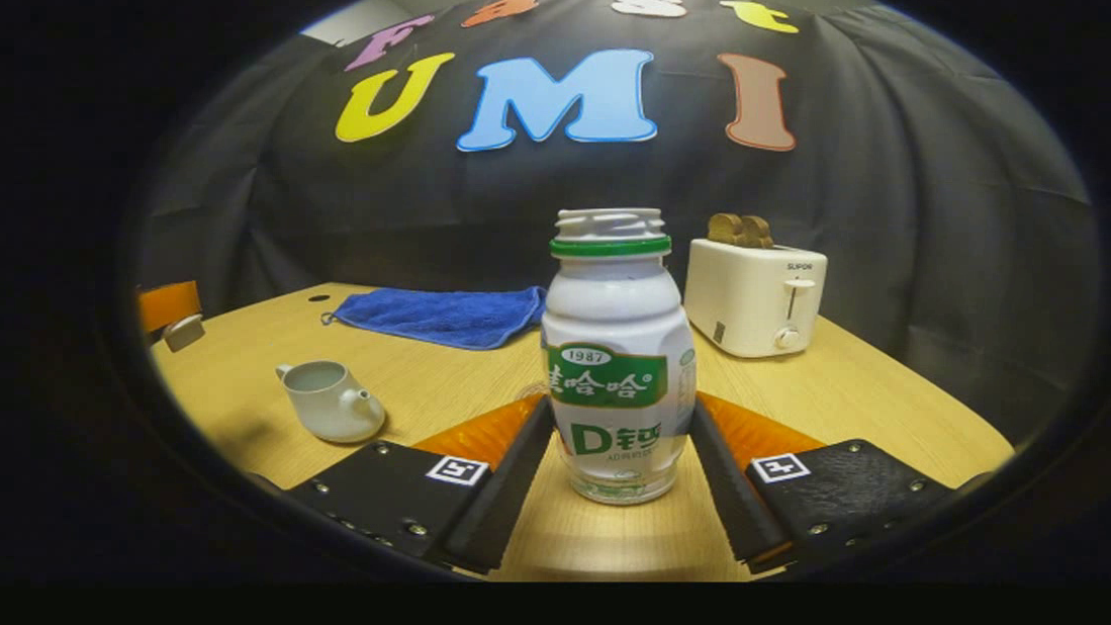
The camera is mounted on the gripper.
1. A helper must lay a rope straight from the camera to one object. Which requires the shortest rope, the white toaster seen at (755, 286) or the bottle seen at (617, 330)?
the bottle
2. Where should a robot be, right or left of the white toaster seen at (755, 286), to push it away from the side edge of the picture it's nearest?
right
